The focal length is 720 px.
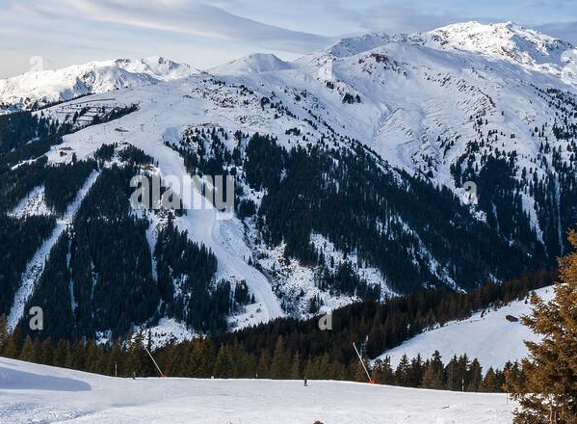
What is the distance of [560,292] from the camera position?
26.7 m

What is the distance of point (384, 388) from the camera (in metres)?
46.5

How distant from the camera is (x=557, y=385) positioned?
25.9 meters

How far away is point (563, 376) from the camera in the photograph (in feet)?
85.7

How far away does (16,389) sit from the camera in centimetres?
4252

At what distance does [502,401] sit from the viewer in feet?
133

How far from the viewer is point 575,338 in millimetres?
26189

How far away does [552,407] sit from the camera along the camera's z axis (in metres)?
25.9

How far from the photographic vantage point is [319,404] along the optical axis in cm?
3924
